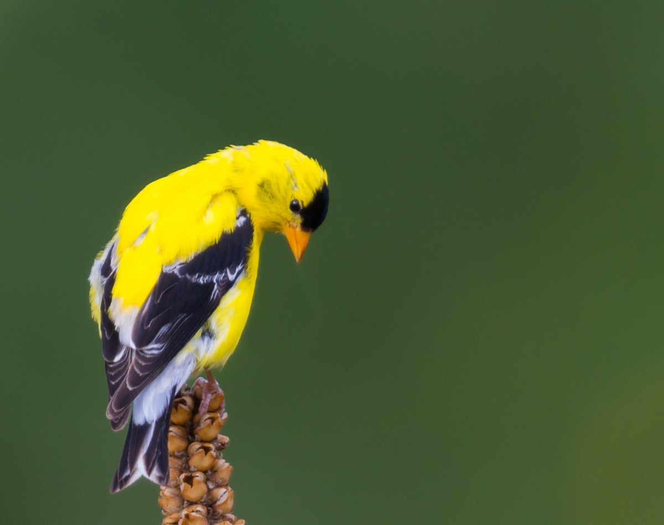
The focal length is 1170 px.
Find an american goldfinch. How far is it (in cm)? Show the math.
Pixel: (190, 281)
Opposite edges: (110, 491), (265, 140)
Apparent span = sqrt((265 - 110)**2 + (491 - 140)**2) = 384 px
Real span ~ 10.8 cm
Depth = focal length * real span / apparent span = 1170 * 10.8 / 384 = 32.9 cm
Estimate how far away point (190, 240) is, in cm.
32.9
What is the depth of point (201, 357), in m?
0.329
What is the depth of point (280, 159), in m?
0.356
